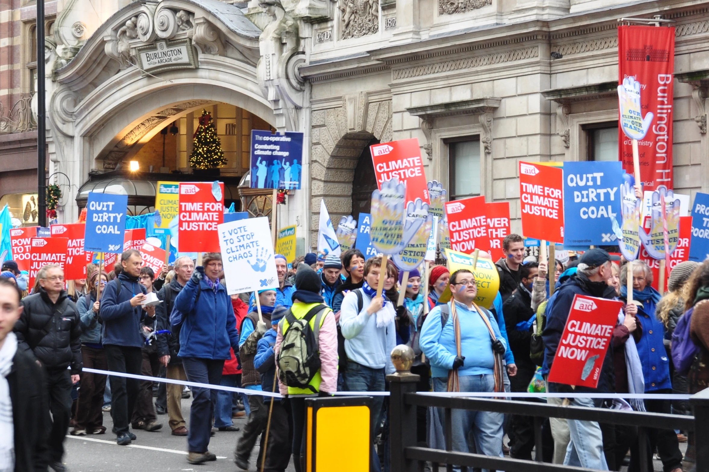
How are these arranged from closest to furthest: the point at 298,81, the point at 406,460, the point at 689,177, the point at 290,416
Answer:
the point at 406,460 < the point at 290,416 < the point at 689,177 < the point at 298,81

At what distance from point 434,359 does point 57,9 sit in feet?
85.6

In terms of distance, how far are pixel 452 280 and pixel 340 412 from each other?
88.5 inches

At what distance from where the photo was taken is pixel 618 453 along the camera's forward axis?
8539 mm

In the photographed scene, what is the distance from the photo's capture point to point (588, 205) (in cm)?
1032

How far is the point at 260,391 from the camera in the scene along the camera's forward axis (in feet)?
31.0

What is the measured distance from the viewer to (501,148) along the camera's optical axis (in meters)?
19.2

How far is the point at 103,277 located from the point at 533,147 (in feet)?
25.6

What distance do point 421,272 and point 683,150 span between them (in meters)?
6.98

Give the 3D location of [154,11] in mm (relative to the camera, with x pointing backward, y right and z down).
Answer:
(-26328, -4726, -5300)

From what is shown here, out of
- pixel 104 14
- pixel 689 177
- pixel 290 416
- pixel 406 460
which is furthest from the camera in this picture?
pixel 104 14

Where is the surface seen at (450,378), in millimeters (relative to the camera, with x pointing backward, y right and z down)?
(-8234, 713, 1051)

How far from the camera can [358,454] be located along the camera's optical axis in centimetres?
633

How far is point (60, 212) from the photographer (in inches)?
1180

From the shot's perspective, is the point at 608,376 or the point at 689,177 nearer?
the point at 608,376

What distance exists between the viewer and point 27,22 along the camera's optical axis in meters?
35.3

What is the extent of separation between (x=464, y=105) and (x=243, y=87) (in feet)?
23.4

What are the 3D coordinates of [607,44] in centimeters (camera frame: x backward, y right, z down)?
(-1762, 401, -304)

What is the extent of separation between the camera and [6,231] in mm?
17188

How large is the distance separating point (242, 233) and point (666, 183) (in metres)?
8.17

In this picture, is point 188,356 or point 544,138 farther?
point 544,138

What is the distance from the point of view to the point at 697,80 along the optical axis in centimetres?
1620

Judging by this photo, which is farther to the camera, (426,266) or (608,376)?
(426,266)
